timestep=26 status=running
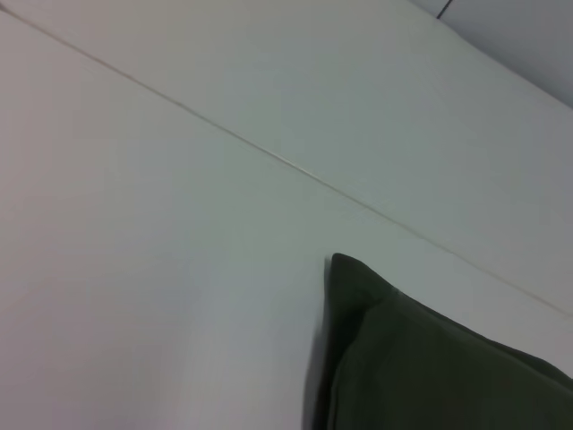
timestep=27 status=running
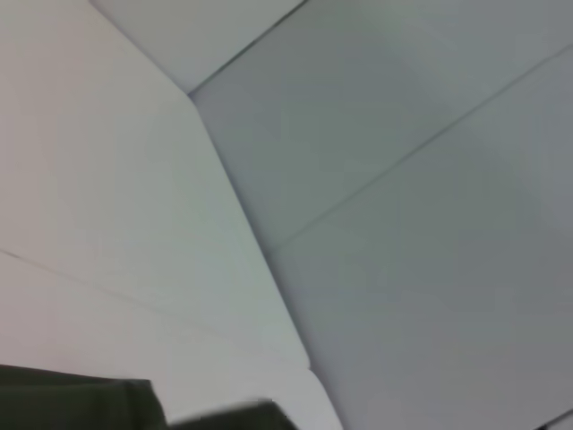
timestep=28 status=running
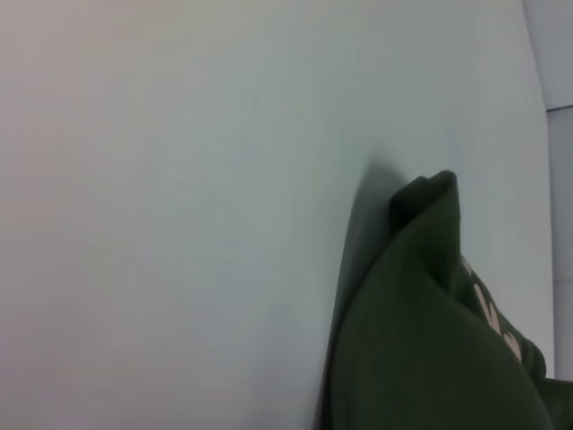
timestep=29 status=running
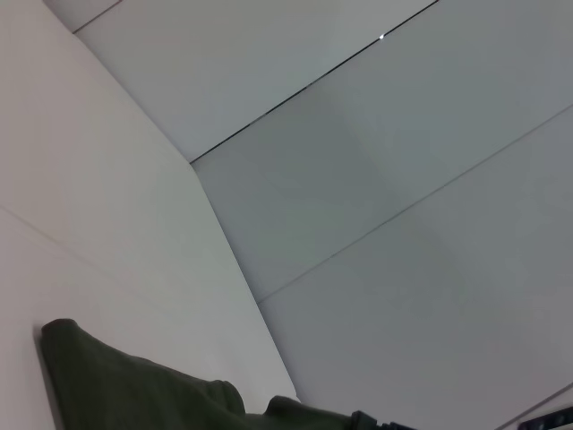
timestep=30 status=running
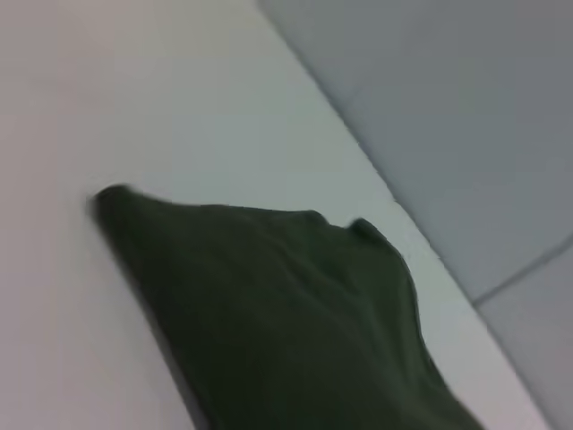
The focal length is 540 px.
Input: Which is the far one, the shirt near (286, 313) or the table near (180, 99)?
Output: the table
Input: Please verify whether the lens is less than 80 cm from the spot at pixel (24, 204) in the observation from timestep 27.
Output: yes
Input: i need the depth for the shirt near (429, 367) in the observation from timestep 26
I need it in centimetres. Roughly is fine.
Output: 27 cm
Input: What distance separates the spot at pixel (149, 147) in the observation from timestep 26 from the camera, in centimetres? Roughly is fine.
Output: 29 cm
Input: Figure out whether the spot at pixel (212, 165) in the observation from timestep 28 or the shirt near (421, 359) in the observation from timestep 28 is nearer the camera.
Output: the spot at pixel (212, 165) in the observation from timestep 28
